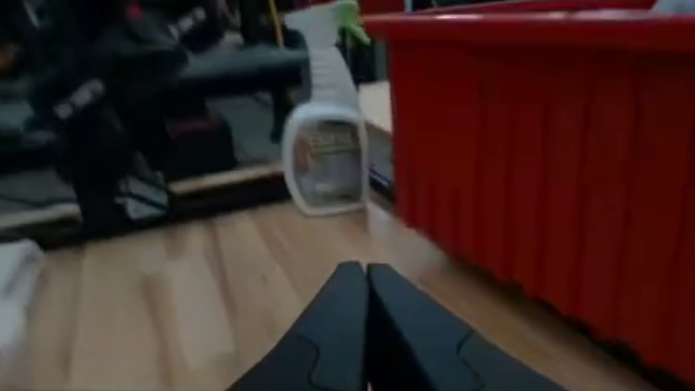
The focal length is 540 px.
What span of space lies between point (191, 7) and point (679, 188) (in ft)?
1.384

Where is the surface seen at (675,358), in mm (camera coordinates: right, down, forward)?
(192, 96, 326)

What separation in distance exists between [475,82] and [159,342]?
33.4 cm

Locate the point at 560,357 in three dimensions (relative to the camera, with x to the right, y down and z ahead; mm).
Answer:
(155, 118, 403)

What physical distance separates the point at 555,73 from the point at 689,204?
4.21 inches

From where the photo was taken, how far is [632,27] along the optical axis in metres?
0.278

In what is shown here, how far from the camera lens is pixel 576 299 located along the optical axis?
383mm

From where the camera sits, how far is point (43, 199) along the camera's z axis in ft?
2.615

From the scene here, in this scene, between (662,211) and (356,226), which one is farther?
(356,226)

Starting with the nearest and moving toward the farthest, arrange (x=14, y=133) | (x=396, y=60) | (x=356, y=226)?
(x=396, y=60)
(x=356, y=226)
(x=14, y=133)

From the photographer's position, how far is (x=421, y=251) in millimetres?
576

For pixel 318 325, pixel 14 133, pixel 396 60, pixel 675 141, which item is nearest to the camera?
pixel 318 325

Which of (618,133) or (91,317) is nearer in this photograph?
(618,133)

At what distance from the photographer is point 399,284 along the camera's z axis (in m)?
0.096

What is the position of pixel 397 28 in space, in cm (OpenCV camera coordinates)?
(4.1, -14.0, 45.4)

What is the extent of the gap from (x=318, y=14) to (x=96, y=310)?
41.0 cm

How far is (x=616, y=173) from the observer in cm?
32.5

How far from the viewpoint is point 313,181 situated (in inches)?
26.07

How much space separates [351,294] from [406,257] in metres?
0.482

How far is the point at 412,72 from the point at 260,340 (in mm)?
261

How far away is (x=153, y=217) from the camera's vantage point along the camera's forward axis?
69.3 centimetres

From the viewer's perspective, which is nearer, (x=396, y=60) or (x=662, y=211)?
(x=662, y=211)

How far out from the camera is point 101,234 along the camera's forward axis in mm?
672
